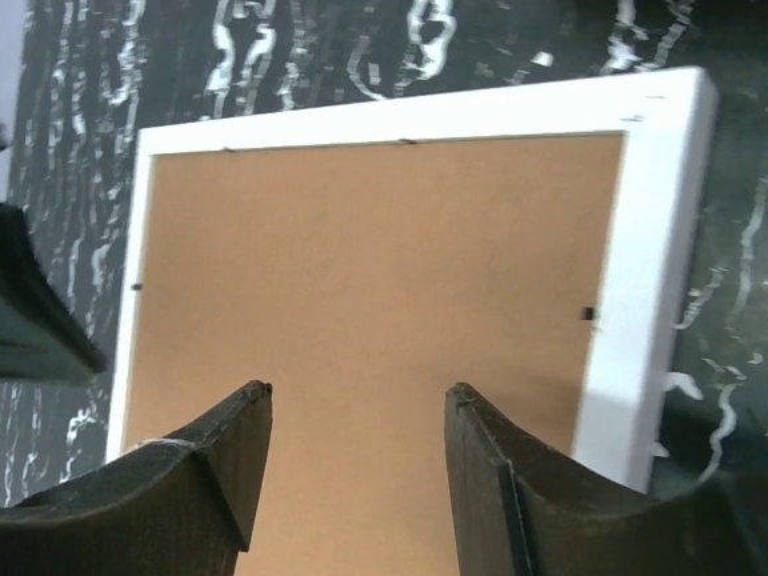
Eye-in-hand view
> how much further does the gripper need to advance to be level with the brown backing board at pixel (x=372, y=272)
Approximately 99 mm.
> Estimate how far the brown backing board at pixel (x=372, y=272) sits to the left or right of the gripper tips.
For the brown backing board at pixel (x=372, y=272): 4 mm right.
